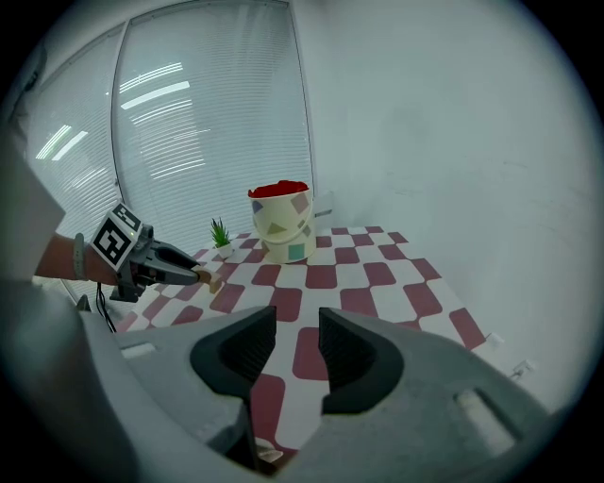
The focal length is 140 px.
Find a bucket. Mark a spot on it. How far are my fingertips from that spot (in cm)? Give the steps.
Where the fingertips would meet: pixel (291, 306), depth ≈ 10.7 cm
Bucket: pixel (283, 223), depth ≈ 34.8 cm
Forward = object depth − fingertip depth = 34.8 − 10.7 = 24.1 cm
Right of the fingertips ≈ -3.5 cm
Down from the fingertips ≈ -9.4 cm
Distance = √(forward² + right² + down²) = √(24.1² + (-3.5)² + (-9.4)²) = 26.1 cm
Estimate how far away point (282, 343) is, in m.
0.200
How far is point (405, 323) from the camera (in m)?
0.195
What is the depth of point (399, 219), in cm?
69.7
